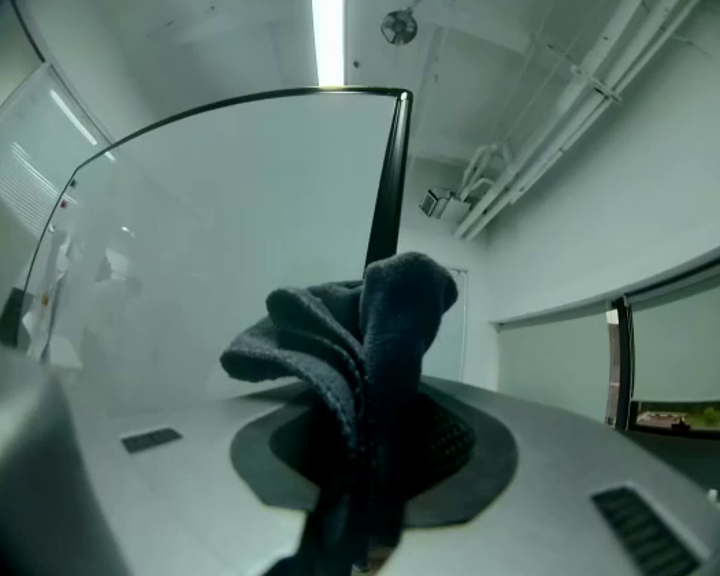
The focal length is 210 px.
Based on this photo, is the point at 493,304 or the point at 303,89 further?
the point at 493,304

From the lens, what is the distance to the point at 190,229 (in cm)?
16.4

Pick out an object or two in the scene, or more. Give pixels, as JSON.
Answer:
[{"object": "cloth", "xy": [356, 335]}]

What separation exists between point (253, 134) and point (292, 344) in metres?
0.26

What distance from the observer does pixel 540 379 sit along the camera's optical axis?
1359 millimetres

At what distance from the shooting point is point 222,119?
220 mm

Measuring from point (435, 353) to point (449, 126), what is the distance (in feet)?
8.17

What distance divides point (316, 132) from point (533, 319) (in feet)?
7.17

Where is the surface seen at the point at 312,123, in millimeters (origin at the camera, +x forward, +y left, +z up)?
(195, 57, 186)

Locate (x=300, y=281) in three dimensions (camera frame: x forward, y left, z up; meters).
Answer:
(0.144, 0.042, 0.005)

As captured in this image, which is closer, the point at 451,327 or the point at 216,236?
the point at 216,236

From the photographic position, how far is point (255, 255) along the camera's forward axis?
152 mm

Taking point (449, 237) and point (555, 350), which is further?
point (449, 237)

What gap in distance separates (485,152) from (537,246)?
99.5 cm

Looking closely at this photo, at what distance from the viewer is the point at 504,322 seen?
191.5 centimetres

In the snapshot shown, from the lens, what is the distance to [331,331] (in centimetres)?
8.4

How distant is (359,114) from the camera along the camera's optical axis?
0.630 ft

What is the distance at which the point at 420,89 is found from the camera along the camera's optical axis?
1.45m
